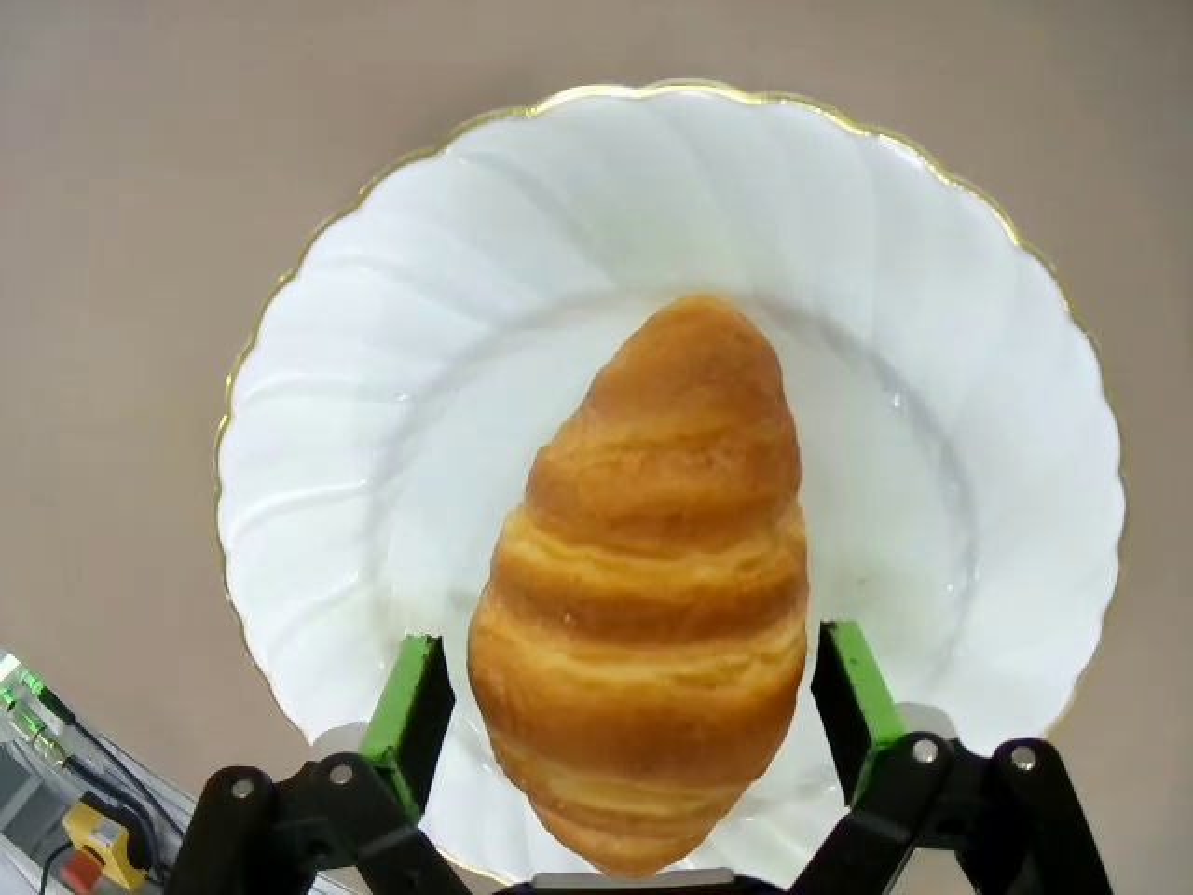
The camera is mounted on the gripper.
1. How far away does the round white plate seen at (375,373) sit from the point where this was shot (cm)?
13.4 cm
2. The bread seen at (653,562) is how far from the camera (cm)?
11.1 cm
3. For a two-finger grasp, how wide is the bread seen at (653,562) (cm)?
6.1 cm
